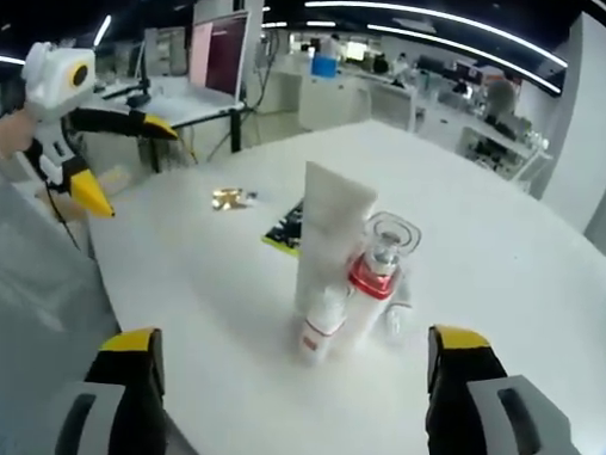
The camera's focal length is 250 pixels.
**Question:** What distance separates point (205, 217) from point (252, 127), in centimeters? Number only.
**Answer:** 284.5

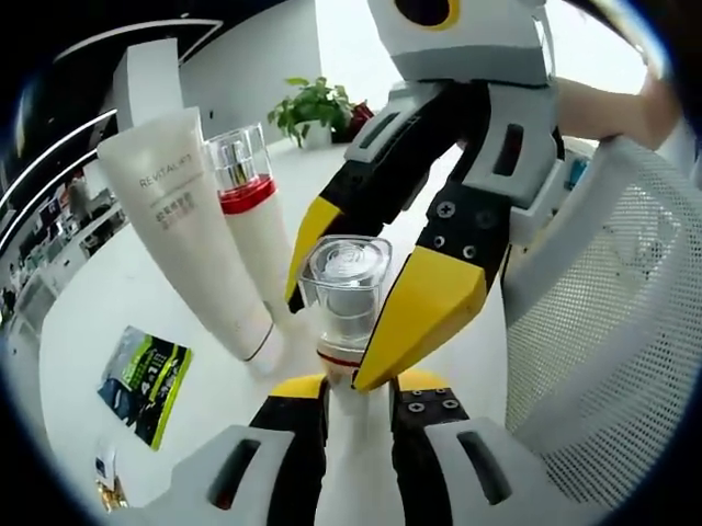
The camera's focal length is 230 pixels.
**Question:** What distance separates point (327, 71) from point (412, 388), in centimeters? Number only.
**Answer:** 267.6

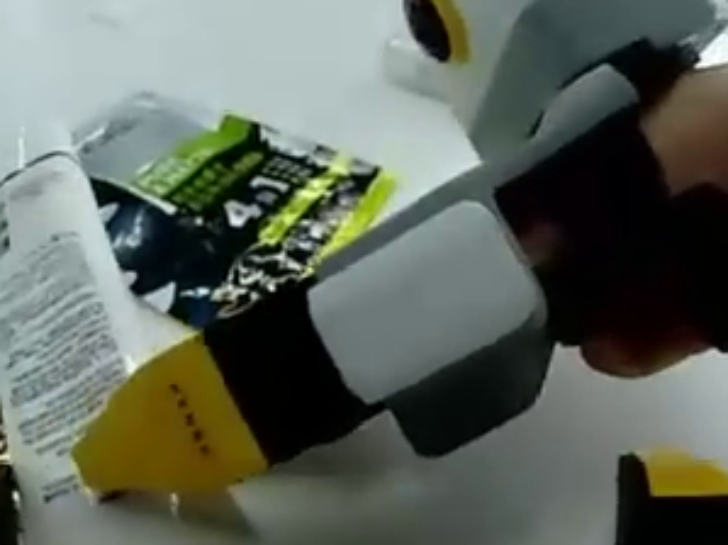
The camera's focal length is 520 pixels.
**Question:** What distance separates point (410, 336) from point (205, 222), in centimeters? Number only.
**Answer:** 14.3

